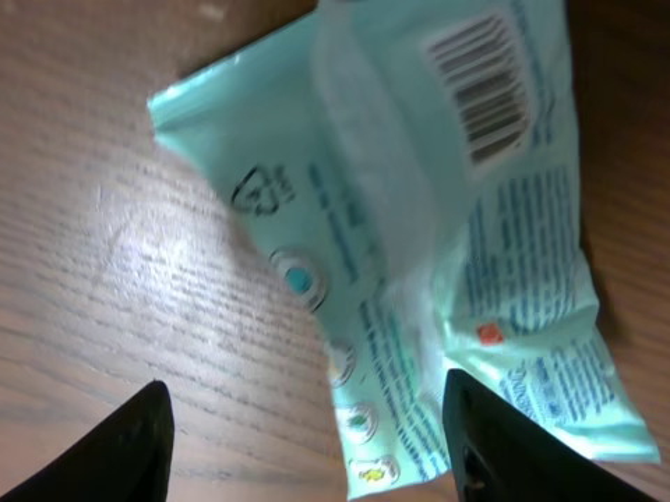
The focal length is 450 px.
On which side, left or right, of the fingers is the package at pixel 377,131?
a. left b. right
b. right
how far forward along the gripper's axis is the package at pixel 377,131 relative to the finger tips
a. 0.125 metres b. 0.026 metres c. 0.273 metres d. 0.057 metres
b. 0.026 metres
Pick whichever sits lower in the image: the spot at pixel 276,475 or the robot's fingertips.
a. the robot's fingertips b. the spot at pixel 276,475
b. the spot at pixel 276,475
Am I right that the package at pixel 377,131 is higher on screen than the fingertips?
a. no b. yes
b. yes
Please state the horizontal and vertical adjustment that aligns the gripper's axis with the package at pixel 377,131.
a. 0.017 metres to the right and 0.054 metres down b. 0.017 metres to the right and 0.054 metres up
b. 0.017 metres to the right and 0.054 metres up
